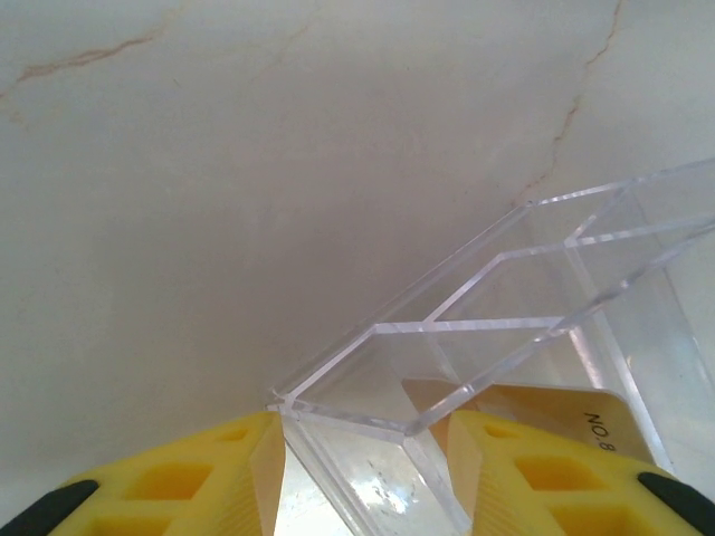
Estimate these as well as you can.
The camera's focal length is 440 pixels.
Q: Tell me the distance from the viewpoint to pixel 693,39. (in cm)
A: The camera is 15.9 cm from pixel 693,39.
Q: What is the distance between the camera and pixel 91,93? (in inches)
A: I'd say 3.5 in.
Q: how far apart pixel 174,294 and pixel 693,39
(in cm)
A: Estimated: 19.5 cm.
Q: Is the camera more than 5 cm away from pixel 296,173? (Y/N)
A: Y.
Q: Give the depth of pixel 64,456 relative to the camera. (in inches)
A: Somewhere near 3.6 in.
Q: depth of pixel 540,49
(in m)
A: Its depth is about 0.133 m.
